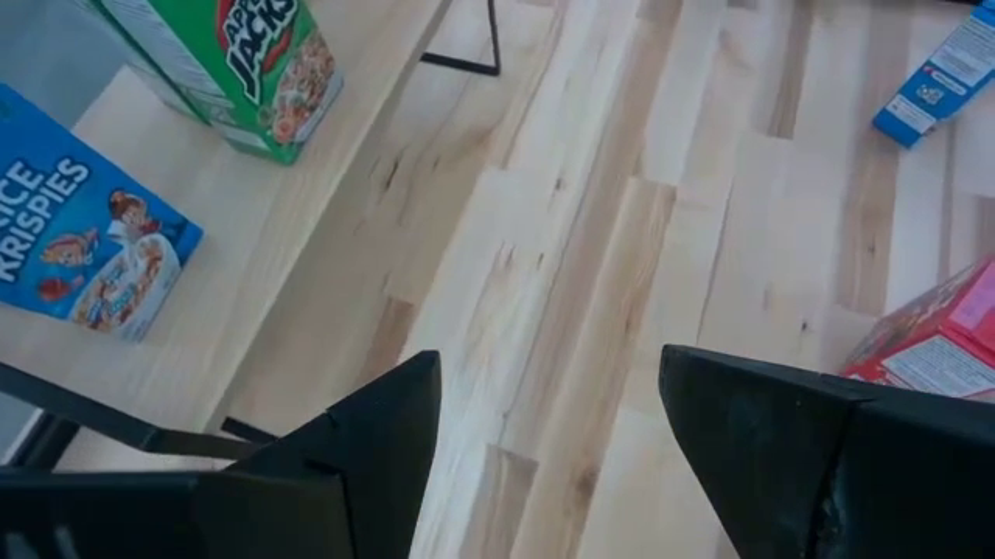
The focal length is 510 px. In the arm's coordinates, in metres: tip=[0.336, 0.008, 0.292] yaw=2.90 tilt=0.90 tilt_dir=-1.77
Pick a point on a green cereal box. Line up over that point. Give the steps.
Green cereal box: at (240, 52)
Going straight down, the gripper lands at: (541, 522)
Gap right in the image ≈ -0.138 m
Gap up in the image ≈ 0.179 m
Image right, in the arm's axes = (cos(yaw), sin(yaw)) = (cos(2.90), sin(2.90)) = (-0.971, 0.239)
Image up, in the arm's axes = (-sin(yaw), cos(yaw)) = (-0.239, -0.971)
Move = gap right * image right + gap up * image up = -0.138 * (-0.971, 0.239) + 0.179 * (-0.239, -0.971) = (0.091, -0.207) m
Target = tip + move = (0.336, 0.008) + (0.091, -0.207) = (0.427, -0.199) m
Length of the move = sqrt(0.091^2 + (-0.207)^2) = 0.226 m
Already lined up (within 0.02 m)? 0.226 >= 0.02, so no
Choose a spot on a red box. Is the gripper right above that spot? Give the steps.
Red box: at (927, 348)
Going straight down, the gripper lands at: (541, 522)
Gap right in the image ≈ 0.225 m
Gap up in the image ≈ 0.077 m
Image right, in the arm's axes = (cos(yaw), sin(yaw)) = (cos(2.90), sin(2.90)) = (-0.971, 0.239)
Image up, in the arm's axes = (-sin(yaw), cos(yaw)) = (-0.239, -0.971)
Move = gap right * image right + gap up * image up = 0.225 * (-0.971, 0.239) + 0.077 * (-0.239, -0.971) = (-0.237, -0.021) m
Target = tip + move = (0.336, 0.008) + (-0.237, -0.021) = (0.099, -0.013) m
Length of the move = sqrt((-0.237)^2 + (-0.021)^2) = 0.238 m
Lined up (within 0.02 m)? 0.238 >= 0.02, so no
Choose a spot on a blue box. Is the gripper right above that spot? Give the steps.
Blue box: at (98, 243)
Going straight down, the gripper lands at: (541, 522)
Gap right in the image ≈ -0.198 m
Gap up in the image ≈ 0.093 m
Image right, in the arm's axes = (cos(yaw), sin(yaw)) = (cos(2.90), sin(2.90)) = (-0.971, 0.239)
Image up, in the arm's axes = (-sin(yaw), cos(yaw)) = (-0.239, -0.971)
Move = gap right * image right + gap up * image up = -0.198 * (-0.971, 0.239) + 0.093 * (-0.239, -0.971) = (0.170, -0.138) m
Target = tip + move = (0.336, 0.008) + (0.170, -0.138) = (0.506, -0.130) m
Length of the move = sqrt(0.170^2 + (-0.138)^2) = 0.219 m
Lined up (within 0.02 m)? 0.219 >= 0.02, so no
